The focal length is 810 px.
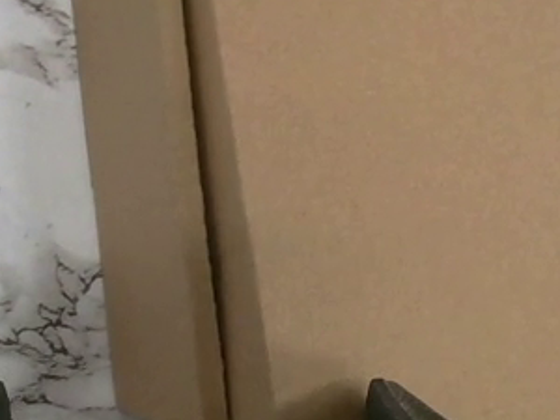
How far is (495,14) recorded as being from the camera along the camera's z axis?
0.193m

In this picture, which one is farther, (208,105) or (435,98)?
(435,98)

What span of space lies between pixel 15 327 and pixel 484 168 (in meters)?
0.119

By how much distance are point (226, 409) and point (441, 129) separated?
0.076 m

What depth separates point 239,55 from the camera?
6.26 inches

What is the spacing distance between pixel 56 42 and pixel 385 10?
0.284 feet

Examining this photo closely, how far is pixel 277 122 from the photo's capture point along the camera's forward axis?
160 mm

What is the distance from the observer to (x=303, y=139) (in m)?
0.163

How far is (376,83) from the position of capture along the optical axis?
0.173 m

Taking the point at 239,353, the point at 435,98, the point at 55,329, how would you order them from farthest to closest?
the point at 55,329 → the point at 435,98 → the point at 239,353

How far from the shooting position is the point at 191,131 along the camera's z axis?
161 mm

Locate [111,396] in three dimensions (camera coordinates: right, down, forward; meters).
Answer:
(-0.045, 0.050, 0.209)

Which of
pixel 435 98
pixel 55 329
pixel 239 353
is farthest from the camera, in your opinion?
pixel 55 329

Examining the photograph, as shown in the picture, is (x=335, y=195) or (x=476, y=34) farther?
(x=476, y=34)

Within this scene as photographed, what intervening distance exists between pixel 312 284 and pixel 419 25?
0.063 meters

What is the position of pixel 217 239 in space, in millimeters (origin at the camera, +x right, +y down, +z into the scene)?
(-12, 6, 158)

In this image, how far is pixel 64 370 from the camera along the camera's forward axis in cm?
20.4

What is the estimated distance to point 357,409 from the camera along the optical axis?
0.159 meters

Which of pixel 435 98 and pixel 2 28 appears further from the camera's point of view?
pixel 2 28

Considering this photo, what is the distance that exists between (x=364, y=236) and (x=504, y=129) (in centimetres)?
4.6

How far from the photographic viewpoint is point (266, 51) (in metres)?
0.162

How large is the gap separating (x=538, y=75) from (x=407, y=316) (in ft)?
0.225

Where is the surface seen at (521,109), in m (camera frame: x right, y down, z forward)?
(0.055, -0.022, 0.191)
